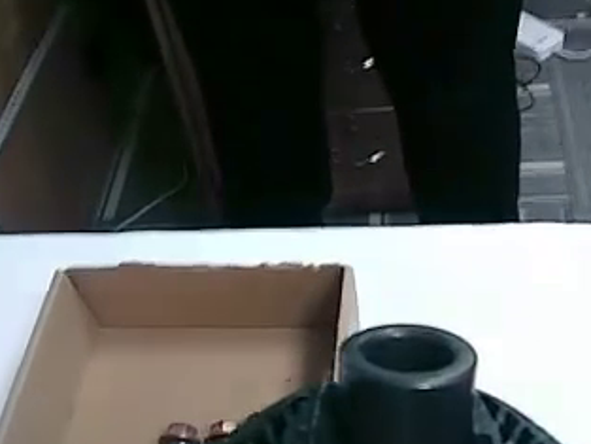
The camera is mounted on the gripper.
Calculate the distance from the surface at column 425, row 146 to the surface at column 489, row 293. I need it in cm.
53.9 centimeters
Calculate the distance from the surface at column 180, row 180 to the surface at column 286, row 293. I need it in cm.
121.8 centimeters
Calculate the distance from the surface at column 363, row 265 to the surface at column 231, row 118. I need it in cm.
56.7 centimeters
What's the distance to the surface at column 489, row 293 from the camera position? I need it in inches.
18.2 inches
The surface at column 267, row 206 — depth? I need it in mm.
1117 millimeters
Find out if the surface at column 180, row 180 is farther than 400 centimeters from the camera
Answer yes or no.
No
